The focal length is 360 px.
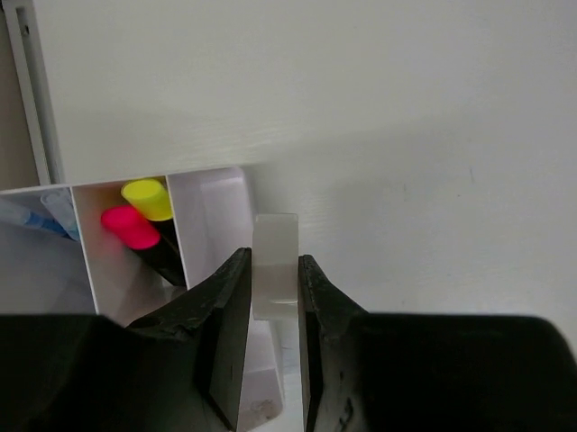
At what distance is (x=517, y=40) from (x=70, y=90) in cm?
40.8

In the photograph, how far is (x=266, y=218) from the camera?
15.6 centimetres

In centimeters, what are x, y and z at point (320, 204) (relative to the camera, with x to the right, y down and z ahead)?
(2.9, -1.3, 32.5)

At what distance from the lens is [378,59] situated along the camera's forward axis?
31.9 centimetres

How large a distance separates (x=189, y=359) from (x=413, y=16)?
35.4 centimetres

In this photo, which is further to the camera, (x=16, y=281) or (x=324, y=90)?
(x=324, y=90)

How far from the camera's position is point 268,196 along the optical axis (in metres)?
0.323

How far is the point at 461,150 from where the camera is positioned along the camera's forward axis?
324 mm

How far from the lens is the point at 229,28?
31.5cm

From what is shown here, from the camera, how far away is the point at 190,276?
0.785 feet

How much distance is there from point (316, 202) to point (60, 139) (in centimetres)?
23.9

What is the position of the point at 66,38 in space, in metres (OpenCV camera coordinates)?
(-0.199, -0.162, 0.313)

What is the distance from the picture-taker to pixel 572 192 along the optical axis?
32.8 centimetres

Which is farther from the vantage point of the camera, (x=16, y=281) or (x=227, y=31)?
(x=227, y=31)

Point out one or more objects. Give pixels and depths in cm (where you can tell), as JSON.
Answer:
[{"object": "pink-capped highlighter", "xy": [129, 228], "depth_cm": 23.6}, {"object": "clear tape ring", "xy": [275, 241]}, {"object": "yellow-capped highlighter", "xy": [149, 199], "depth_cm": 22.6}]

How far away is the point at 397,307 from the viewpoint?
1.086 ft

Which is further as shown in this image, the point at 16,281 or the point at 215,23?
the point at 215,23

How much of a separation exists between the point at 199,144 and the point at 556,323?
1.234ft
